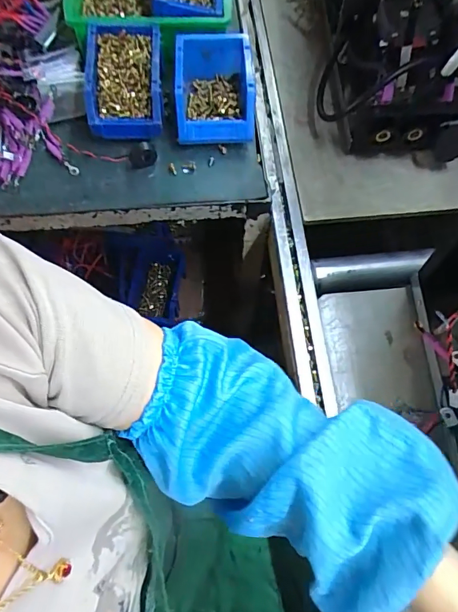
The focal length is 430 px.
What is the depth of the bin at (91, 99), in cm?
62.7
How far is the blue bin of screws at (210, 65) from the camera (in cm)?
62.8
